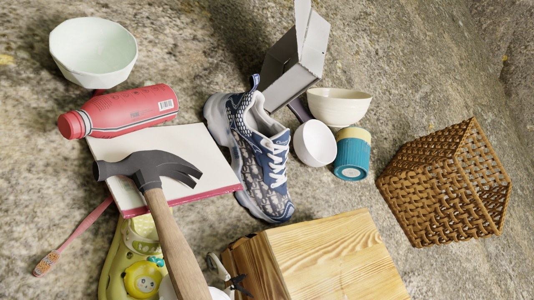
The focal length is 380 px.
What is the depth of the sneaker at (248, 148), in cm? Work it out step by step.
Edge pixels: (234, 92), (285, 221)
Physical span parallel to the image plane ≈ 24.7 cm
Span in the image = √((285 - 234)² + (221 - 92)²) = 139 px
Depth = focal length · physical span / span in the image = 380 · 24.7 / 139 = 67.5 cm
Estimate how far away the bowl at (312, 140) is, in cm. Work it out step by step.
Edge pixels: (314, 119), (314, 167)
Physical span parallel to the image plane ≈ 10.6 cm
Span in the image = 167 - 119 = 48 px
Depth = focal length · physical span / span in the image = 380 · 10.6 / 48 = 83.9 cm
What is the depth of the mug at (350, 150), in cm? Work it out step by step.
Edge pixels: (354, 126), (350, 180)
Physical span parallel to the image plane ≈ 13.1 cm
Span in the image = √((354 - 350)² + (180 - 126)²) = 54 px
Depth = focal length · physical span / span in the image = 380 · 13.1 / 54 = 92.2 cm
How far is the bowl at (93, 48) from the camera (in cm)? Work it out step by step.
Edge pixels: (49, 50), (138, 50)
Physical span parallel to the image plane ≈ 13.1 cm
Span in the image = 138 - 49 = 89 px
Depth = focal length · physical span / span in the image = 380 · 13.1 / 89 = 55.9 cm
